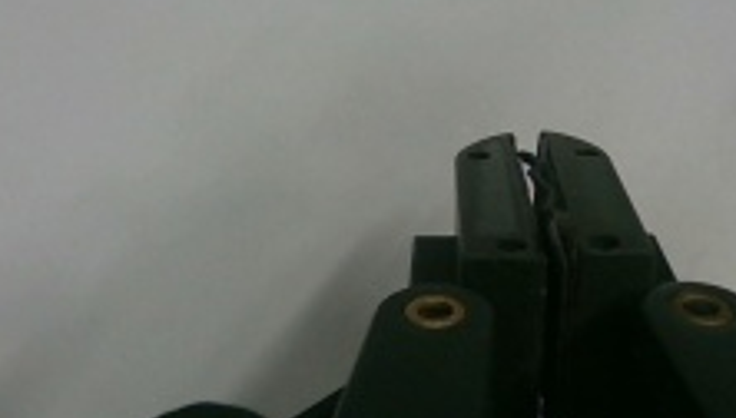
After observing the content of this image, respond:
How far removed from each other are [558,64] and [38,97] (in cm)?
11.3

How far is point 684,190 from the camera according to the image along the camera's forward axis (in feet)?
0.471

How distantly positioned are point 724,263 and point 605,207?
6.6cm

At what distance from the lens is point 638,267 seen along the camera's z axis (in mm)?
77

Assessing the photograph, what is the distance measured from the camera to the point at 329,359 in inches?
5.23

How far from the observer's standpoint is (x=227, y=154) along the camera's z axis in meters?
0.152

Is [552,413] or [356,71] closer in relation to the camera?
[552,413]

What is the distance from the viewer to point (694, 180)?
0.474 feet

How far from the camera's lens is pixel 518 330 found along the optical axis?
0.262ft

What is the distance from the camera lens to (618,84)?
6.11 inches

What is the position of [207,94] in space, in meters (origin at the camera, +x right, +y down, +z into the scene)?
(-0.034, -0.025, 0.159)

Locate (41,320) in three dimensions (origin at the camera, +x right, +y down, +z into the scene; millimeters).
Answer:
(-58, 20, 139)

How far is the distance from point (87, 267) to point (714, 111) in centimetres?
13.3

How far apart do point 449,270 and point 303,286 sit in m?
0.057

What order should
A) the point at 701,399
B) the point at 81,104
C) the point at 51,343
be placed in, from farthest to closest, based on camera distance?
the point at 81,104
the point at 51,343
the point at 701,399

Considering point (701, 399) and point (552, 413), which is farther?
point (552, 413)

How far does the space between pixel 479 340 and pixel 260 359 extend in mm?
71

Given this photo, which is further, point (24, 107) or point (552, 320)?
point (24, 107)

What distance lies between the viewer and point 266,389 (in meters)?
0.131

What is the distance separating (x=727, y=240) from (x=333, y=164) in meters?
0.082

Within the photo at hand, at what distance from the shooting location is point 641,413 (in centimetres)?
7.5

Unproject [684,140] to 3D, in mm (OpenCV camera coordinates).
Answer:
(69, -15, 148)

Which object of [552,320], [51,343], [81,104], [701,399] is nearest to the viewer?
[701,399]
